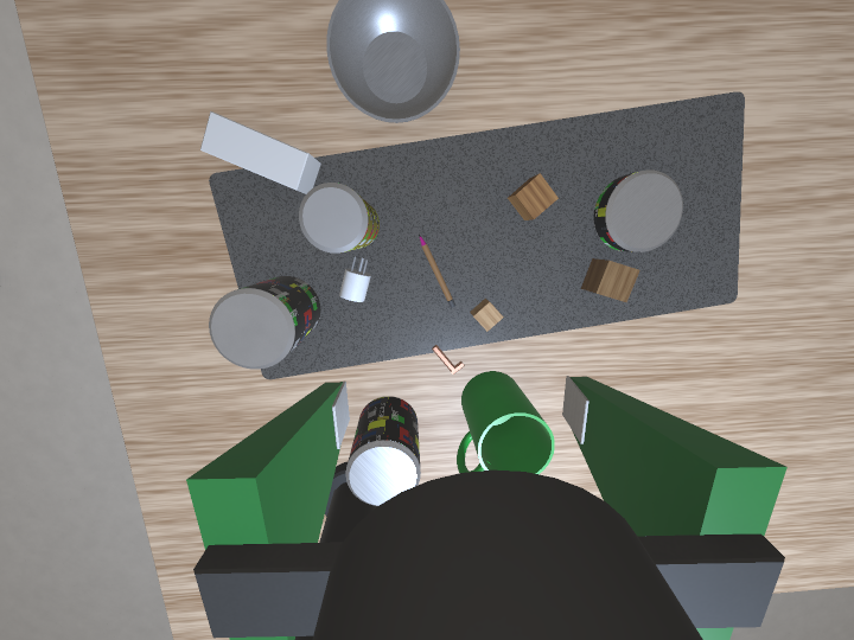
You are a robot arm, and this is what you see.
What's the lateral misalignment of the can at (337, 218) relative to the jaws (centimeters)? No need to be exact. Tell me briefly. -> It comes to 8 cm left.
State the lateral offset of the can at (263, 321) with respect to the gripper tips. Answer in centimeters. No need to be exact. Tell me briefly. -> It comes to 15 cm left.
left shift needed to align gripper with the block at (486, 314)? (yes/no) -> No
Determine if the end effector, advanced 38 cm along its pointing direction, would still be short of the can at (337, 218). (yes/no) -> No
What is the lateral distance, with direction, from the gripper tips to the mug (centimeters)? No need to be exact. Tell me briefly. -> My estimate is 9 cm right.
How far does the hand have to reach forward to get level with the mug (centimeters)? No need to be exact. Tell me briefly. -> 25 cm in the pointing direction.
Specify the displacement of the fingertips to pixel (580, 142), resolved along the gripper's left-right, up-down and forward-back axes. Answer in centimeters. No need to be exact. Tell me briefly. -> Roughly 16 cm right, 13 cm up and 32 cm forward.
What's the along-axis gap between the gripper tips and the pen (centimeters)? No need to be exact. Tell me briefly. -> Estimated 29 cm.
